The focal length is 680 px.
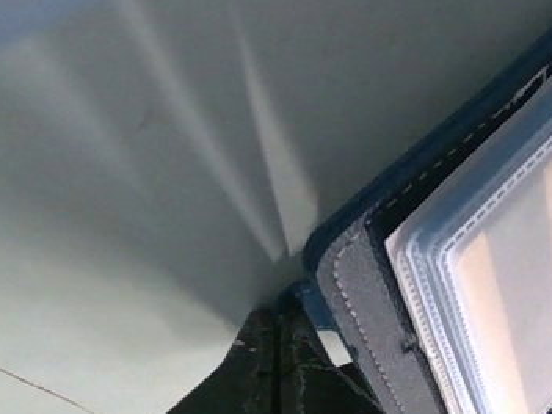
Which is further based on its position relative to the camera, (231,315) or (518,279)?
(231,315)

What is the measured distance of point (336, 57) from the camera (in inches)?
4.21

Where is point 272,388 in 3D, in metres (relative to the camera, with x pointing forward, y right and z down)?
(0.099, -0.001, 0.027)

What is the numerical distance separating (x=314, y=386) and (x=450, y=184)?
0.041m

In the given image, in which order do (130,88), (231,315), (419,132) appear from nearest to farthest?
(130,88), (419,132), (231,315)

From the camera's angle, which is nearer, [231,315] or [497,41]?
[497,41]

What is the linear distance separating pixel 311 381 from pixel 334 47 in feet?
0.168

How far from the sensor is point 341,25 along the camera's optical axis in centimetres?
10.3

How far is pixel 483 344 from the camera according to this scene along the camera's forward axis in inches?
4.86

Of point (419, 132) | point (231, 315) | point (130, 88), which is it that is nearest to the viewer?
point (130, 88)

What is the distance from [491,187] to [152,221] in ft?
0.188

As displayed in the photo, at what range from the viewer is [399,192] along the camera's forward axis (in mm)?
128

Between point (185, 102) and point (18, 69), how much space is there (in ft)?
0.080

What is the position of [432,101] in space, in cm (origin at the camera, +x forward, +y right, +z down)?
(11.9, 2.8, -1.9)

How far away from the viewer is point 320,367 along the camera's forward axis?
106mm

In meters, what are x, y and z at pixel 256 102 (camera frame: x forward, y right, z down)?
(0.108, -0.003, -0.017)

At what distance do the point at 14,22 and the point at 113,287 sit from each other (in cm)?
5.5

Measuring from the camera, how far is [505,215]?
0.108 m

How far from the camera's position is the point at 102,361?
0.465 feet

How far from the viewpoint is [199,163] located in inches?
4.46

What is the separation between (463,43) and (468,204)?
28 millimetres

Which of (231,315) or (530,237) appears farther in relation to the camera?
(231,315)

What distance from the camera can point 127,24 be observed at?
93 millimetres
